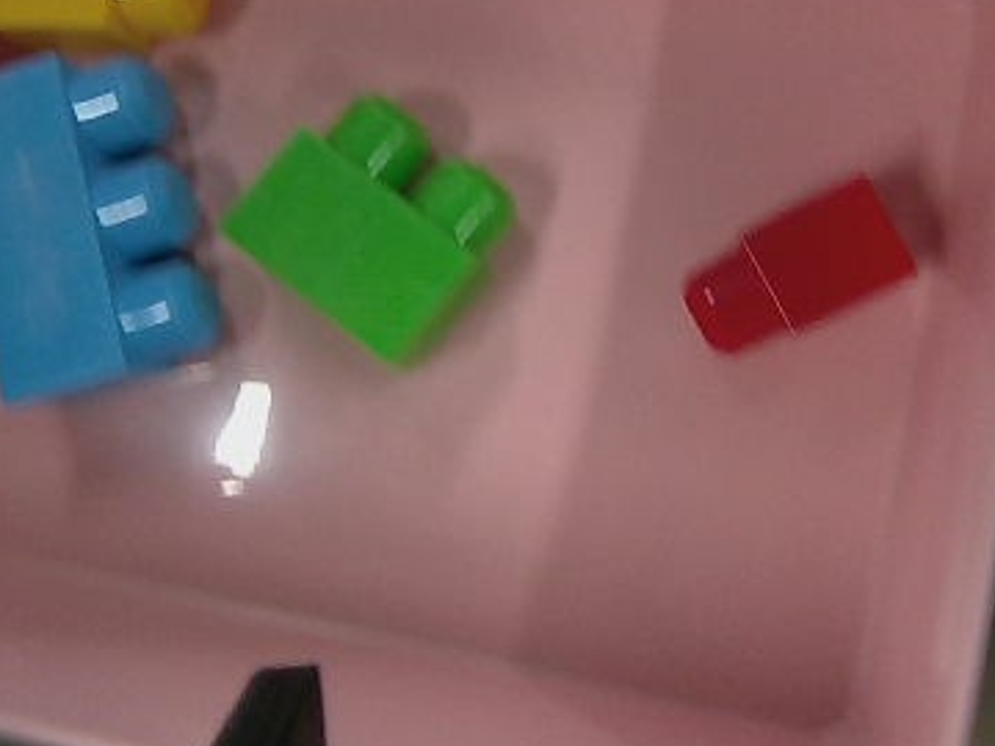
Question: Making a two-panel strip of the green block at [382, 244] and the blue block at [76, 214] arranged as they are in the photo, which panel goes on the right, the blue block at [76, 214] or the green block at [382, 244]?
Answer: The green block.

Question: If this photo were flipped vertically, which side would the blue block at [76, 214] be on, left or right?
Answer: Left.

